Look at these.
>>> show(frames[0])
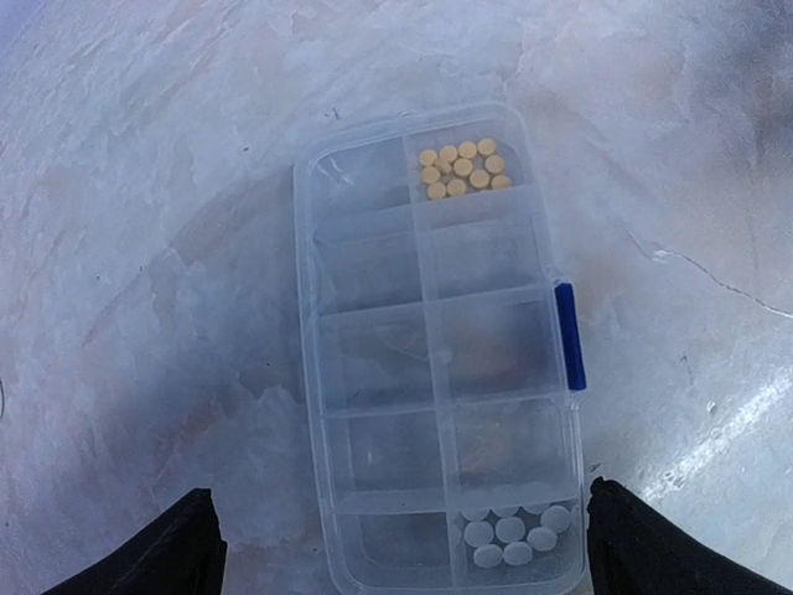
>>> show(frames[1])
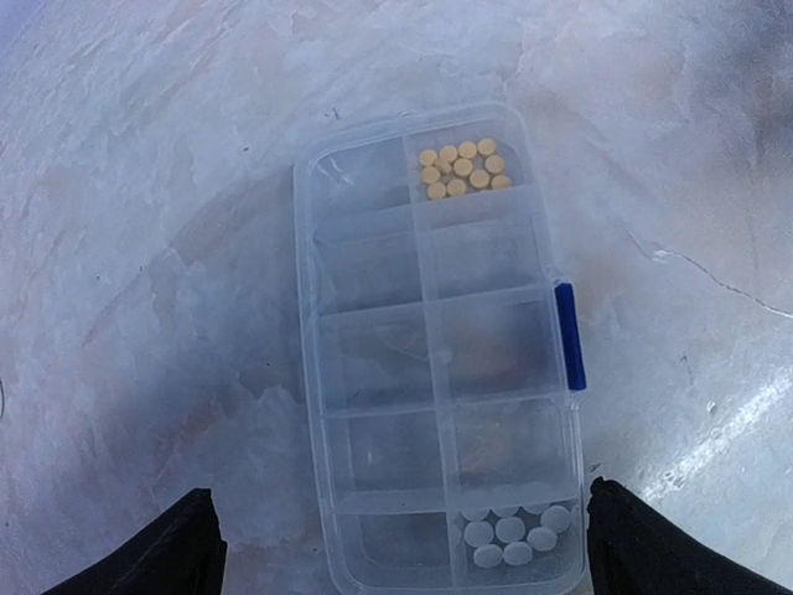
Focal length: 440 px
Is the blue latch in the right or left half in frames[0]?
Right
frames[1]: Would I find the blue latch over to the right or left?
Right
